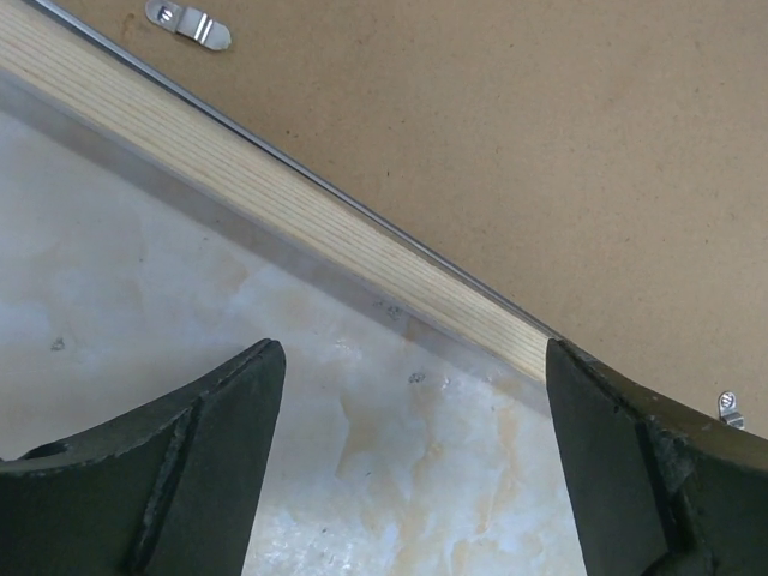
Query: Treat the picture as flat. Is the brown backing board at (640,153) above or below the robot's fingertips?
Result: Above
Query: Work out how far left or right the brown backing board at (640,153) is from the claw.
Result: Right 8.3 centimetres
